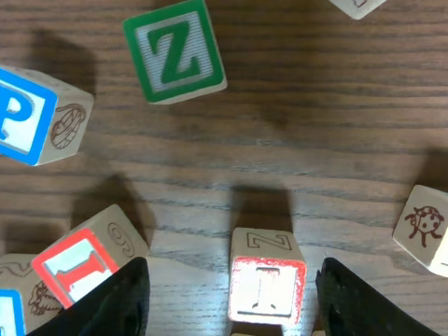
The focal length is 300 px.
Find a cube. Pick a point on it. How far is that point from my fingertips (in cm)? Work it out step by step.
Where the fingertips would meet: pixel (227, 275), depth ≈ 9.5 cm
Cube: pixel (171, 40), depth ≈ 10.4 cm
Ahead = object depth - fingertip depth = 10.4 - 9.5 = 0.9 cm
Right of the fingertips ≈ -2.0 cm
Down from the fingertips ≈ -7.8 cm
Total distance = √(ahead² + right² + down²) = √(0.9² + (-2.0)² + (-7.8)²) = 8.1 cm
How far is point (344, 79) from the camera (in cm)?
13.5
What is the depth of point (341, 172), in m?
0.143
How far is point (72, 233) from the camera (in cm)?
12.3
